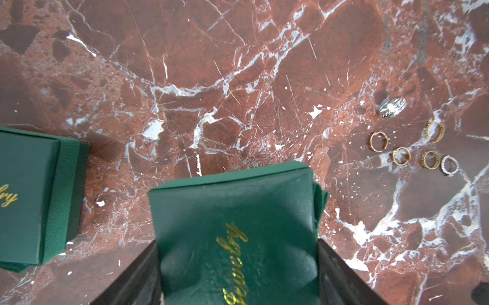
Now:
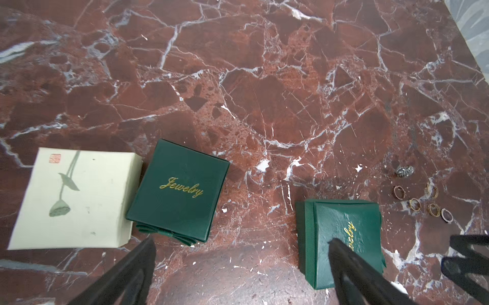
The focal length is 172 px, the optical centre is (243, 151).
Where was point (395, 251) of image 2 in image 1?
[359, 222]
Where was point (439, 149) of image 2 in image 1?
[465, 59]
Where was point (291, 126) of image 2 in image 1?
[198, 57]
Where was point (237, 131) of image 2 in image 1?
[103, 79]
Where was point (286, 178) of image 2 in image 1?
[193, 145]
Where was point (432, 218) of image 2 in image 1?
[425, 172]
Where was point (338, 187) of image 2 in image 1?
[278, 147]
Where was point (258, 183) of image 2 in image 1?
[148, 159]
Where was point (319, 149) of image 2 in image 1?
[249, 89]
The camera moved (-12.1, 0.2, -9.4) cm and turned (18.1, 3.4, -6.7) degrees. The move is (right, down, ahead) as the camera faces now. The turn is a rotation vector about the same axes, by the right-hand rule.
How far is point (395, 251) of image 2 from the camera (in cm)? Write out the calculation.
Same point in image 1: (359, 222)
Lens distortion: small, but non-square pixels can throw off triangulation
Estimated depth ≈ 24.9 cm
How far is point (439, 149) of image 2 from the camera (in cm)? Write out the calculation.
Same point in image 1: (465, 59)
Lens distortion: small, but non-square pixels can throw off triangulation
Estimated depth ≈ 31.5 cm
